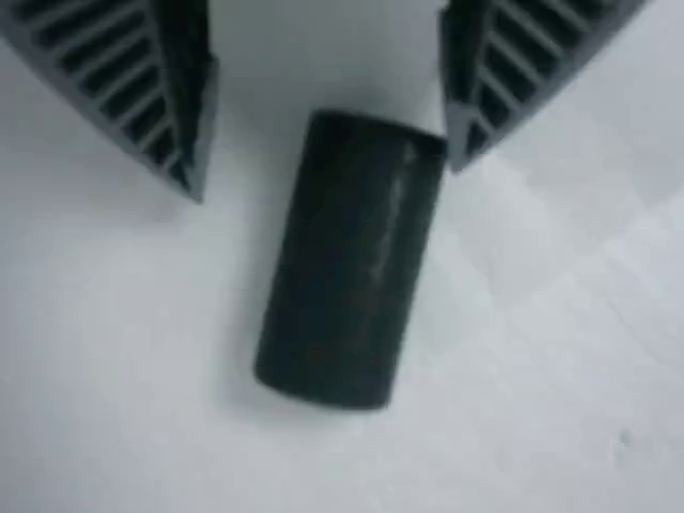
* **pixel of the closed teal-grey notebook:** Not in frame.
* **camera range to the black sleeve:** 11.0 centimeters.
* **estimated depth of point x=456, y=248:** 13.3 centimeters.
